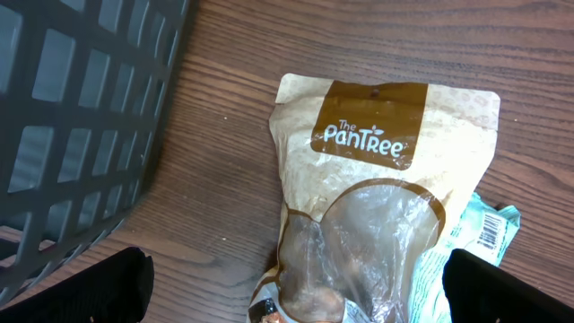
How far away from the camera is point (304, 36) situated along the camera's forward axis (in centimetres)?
24.3

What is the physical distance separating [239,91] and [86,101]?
0.133 meters

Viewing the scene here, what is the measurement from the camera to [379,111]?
20.1 centimetres

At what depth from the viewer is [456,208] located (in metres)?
0.185

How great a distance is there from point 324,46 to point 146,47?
5.42 inches

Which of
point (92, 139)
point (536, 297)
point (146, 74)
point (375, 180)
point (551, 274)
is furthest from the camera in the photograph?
point (551, 274)

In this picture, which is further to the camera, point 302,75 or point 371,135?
point 302,75

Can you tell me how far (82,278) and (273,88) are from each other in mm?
203

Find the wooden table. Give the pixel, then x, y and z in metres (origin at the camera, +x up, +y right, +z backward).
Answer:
(225, 135), at (0.024, -0.054, -0.253)

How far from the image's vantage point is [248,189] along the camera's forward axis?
254 mm

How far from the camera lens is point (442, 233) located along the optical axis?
0.186 m

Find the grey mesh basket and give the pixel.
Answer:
[82,117]

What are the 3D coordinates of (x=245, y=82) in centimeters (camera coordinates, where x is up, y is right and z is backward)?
(6.9, -3.7, -24.9)

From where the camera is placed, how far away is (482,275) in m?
0.075

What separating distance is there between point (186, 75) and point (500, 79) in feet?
0.851

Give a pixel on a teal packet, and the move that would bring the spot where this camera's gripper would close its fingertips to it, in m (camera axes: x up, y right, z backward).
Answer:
(492, 228), offset (-0.015, 0.154, -0.120)

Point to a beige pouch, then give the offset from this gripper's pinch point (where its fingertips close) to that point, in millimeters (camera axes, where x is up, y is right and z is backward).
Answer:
(386,180), offset (22, 66, -99)

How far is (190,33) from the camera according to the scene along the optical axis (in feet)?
0.817

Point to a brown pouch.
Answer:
(386,161)

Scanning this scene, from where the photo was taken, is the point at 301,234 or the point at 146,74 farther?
the point at 301,234

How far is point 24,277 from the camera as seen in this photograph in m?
0.126

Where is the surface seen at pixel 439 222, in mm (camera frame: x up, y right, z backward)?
(-38, 96, -184)
